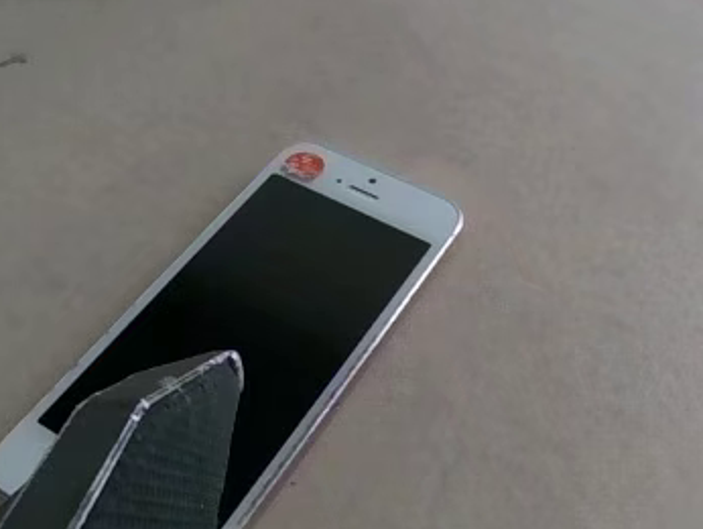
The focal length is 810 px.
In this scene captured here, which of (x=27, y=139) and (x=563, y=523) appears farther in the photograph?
(x=27, y=139)

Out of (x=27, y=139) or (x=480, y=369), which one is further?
(x=27, y=139)

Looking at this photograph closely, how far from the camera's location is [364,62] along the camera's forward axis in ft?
0.836

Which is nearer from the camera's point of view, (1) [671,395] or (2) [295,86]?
(1) [671,395]

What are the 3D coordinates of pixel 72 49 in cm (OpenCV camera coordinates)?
(-8.8, -6.8, 26.7)

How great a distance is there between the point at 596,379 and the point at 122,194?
0.137m

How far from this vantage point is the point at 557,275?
0.199 m

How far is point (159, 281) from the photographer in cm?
20.6

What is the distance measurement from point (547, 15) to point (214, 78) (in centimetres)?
10.8

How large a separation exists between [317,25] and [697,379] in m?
0.164

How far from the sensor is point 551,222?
8.23 inches

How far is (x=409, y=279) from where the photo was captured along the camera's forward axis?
0.201 m

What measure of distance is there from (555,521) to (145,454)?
111mm

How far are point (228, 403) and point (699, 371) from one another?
126 millimetres

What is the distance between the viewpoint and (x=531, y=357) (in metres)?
0.186

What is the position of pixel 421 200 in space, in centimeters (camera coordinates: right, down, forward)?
(1.9, -1.7, 21.7)

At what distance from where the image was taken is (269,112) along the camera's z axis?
24.5 centimetres

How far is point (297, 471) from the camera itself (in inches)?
6.83

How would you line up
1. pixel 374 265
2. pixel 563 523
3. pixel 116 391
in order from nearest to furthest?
pixel 116 391, pixel 563 523, pixel 374 265

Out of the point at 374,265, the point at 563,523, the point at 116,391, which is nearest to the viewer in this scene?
the point at 116,391

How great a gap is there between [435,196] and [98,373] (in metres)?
0.096

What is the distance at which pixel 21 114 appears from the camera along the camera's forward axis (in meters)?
0.251

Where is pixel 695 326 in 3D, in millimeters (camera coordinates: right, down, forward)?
(83, 15, 184)
